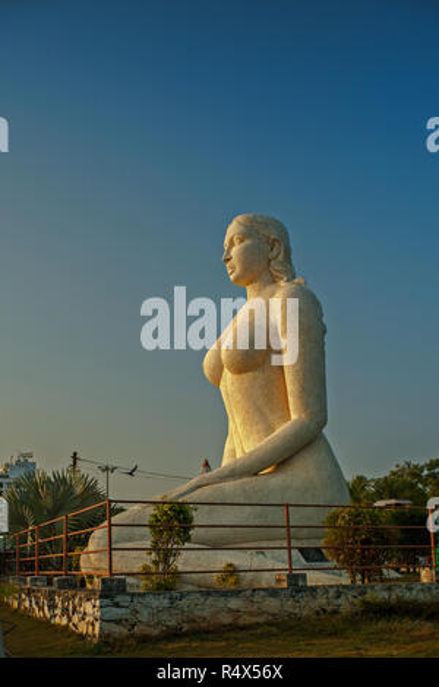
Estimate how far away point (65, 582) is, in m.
9.812
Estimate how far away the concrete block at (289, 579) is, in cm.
843.0
